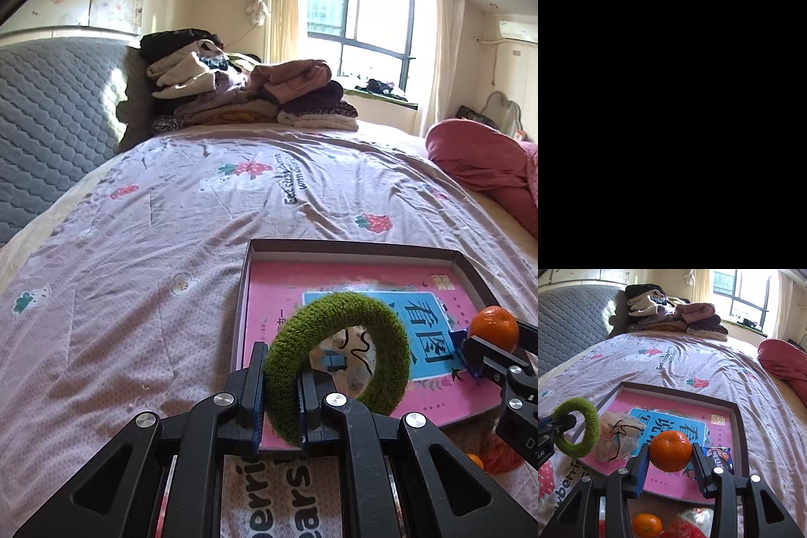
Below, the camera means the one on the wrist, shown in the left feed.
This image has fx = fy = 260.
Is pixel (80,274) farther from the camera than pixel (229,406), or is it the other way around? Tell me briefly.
Looks like pixel (80,274).
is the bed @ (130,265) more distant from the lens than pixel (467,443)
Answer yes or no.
yes
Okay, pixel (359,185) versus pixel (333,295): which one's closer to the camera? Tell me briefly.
It looks like pixel (333,295) is nearer.
